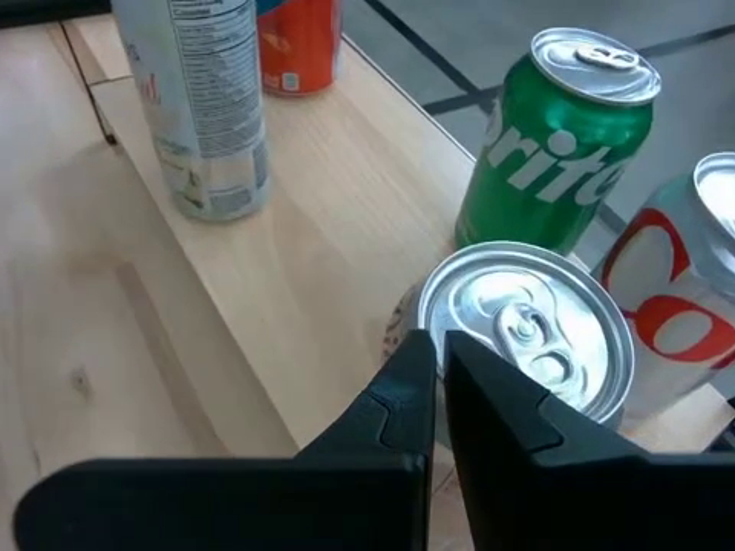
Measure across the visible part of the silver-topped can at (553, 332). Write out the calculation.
Actual span ~ 5.6 cm
Endpoints: (419, 294), (634, 355)
Span in pixels = sqrt((634 - 419)**2 + (355 - 294)**2) = 223 px
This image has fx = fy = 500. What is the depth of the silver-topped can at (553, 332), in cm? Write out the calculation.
Distance = focal length * actual span / span in pixels = 500 * 5.6 / 223 = 12.6 cm
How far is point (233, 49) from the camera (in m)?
0.209
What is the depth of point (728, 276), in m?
0.154
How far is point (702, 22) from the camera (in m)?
2.672
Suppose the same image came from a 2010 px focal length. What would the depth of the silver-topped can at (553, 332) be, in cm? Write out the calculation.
Distance = focal length * actual span / span in pixels = 2010 * 5.6 / 223 = 50.5 cm
